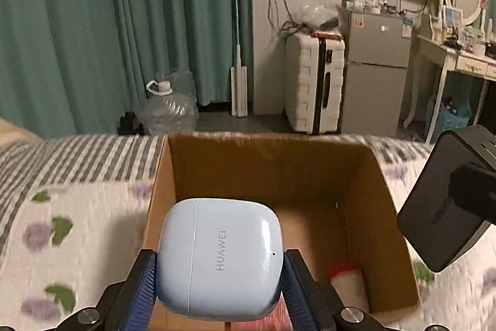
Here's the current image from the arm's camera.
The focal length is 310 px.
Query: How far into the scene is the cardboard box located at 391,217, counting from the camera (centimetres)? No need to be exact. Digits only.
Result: 26
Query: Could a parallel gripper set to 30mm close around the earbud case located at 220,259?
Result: nope
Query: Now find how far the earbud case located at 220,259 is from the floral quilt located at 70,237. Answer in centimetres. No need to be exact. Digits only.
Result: 30
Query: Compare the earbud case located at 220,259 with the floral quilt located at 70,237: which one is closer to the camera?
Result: earbud case
